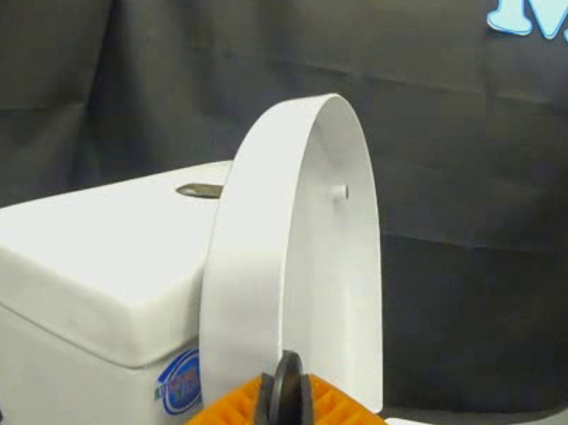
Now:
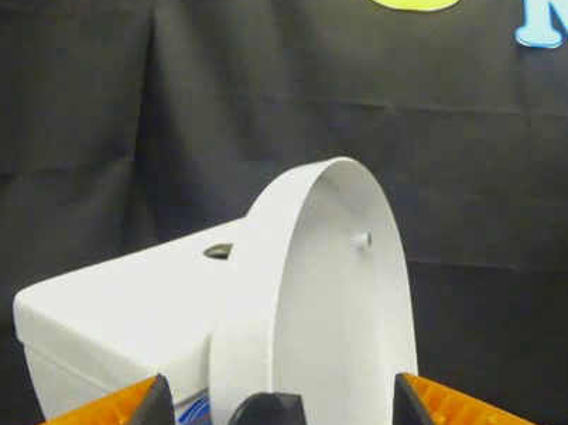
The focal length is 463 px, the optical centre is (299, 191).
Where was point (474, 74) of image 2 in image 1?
[440, 51]
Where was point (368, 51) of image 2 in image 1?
[338, 17]
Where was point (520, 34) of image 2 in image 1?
[491, 18]
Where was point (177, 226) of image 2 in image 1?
[128, 172]
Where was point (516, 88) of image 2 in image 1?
[481, 69]
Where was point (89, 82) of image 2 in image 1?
[50, 25]
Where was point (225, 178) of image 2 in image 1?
[179, 130]
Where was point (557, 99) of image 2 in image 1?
[519, 84]
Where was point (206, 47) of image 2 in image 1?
[173, 0]
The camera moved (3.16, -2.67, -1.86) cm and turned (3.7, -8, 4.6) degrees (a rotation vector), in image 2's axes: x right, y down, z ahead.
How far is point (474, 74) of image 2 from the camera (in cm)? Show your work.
Same point in image 1: (440, 51)
Lens distortion: too large to triangulate
Depth: about 91.3 cm
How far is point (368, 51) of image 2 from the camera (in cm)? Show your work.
Same point in image 1: (338, 17)
Lens distortion: too large to triangulate
Depth: about 95.1 cm
